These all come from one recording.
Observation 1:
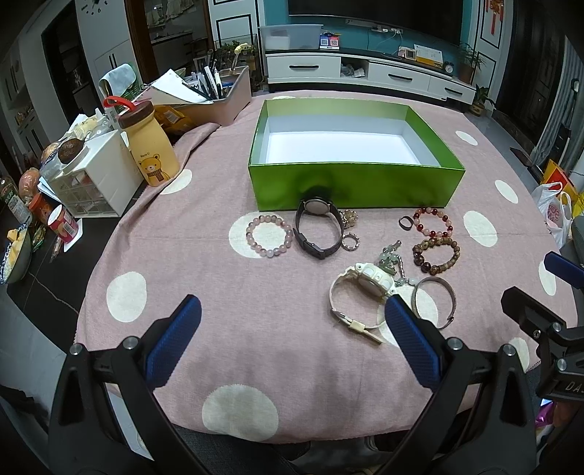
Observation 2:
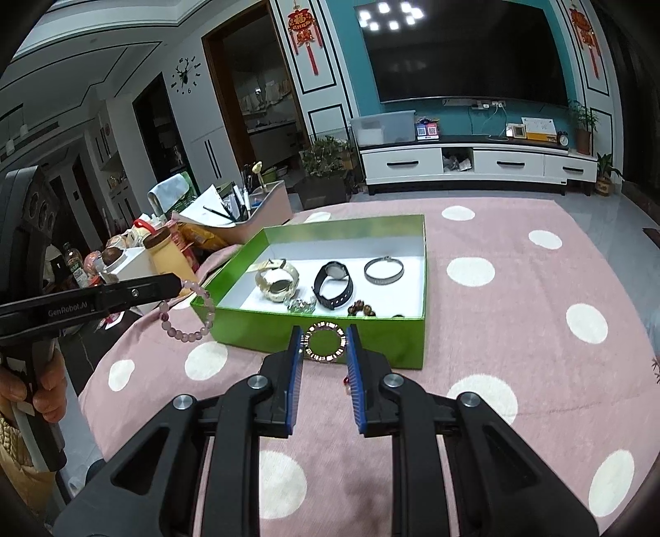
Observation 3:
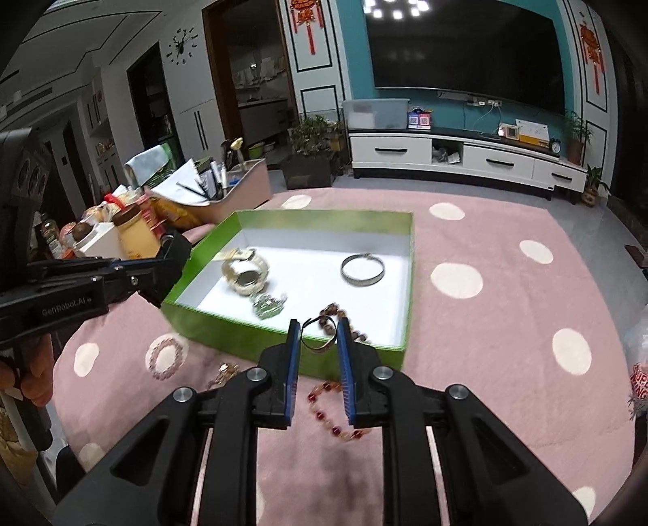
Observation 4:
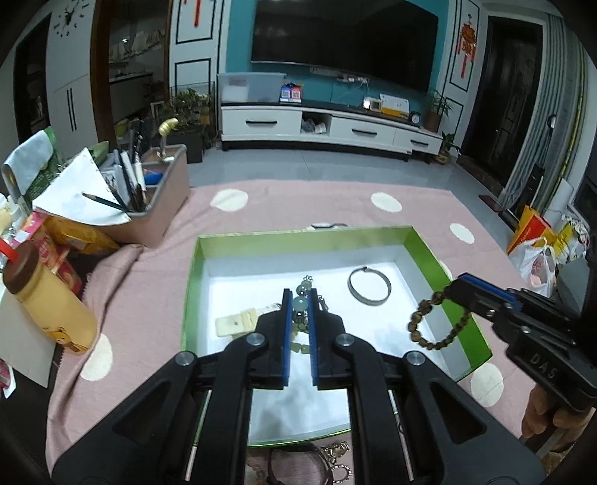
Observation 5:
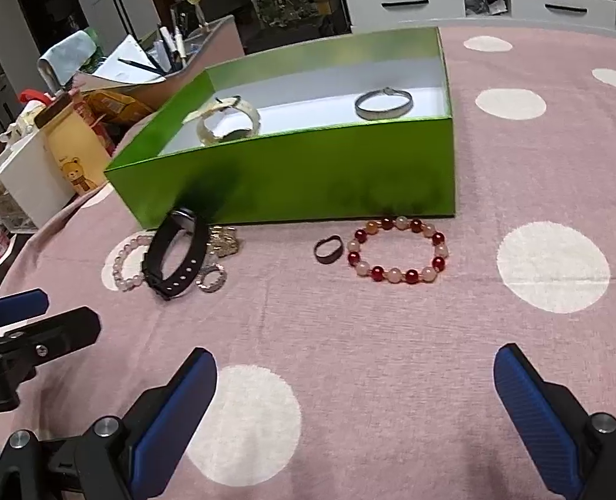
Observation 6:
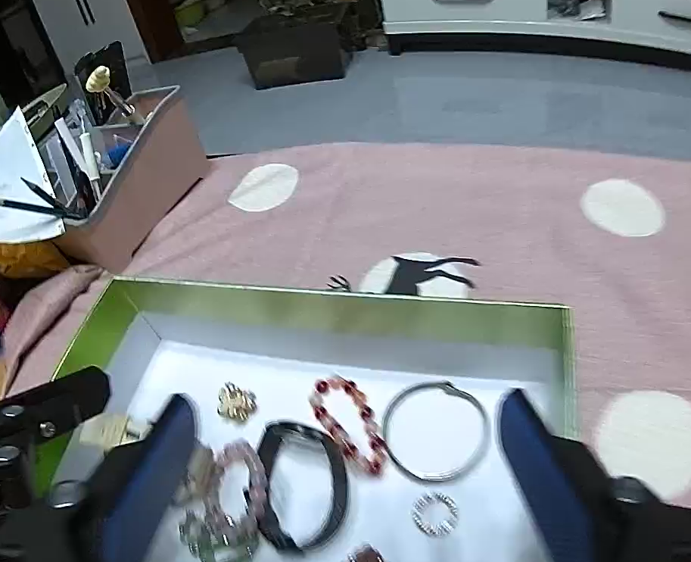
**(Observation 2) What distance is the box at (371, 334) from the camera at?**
213 mm

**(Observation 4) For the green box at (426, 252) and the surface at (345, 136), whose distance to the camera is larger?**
The surface at (345, 136)

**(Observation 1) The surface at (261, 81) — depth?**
1635 mm

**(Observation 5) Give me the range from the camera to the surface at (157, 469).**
71 mm

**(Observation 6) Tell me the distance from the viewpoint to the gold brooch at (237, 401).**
289 mm

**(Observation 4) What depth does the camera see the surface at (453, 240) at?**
400 mm

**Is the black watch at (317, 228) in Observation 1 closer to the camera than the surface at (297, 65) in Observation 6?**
Yep

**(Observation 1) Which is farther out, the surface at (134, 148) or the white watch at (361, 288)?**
The surface at (134, 148)

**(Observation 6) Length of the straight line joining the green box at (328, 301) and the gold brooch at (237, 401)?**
101 mm

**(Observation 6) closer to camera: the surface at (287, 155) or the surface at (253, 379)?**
The surface at (253, 379)

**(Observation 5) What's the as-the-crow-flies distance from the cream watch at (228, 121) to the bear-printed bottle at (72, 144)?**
219 mm

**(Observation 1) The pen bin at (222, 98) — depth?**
413 mm

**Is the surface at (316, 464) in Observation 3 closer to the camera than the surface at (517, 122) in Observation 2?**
Yep

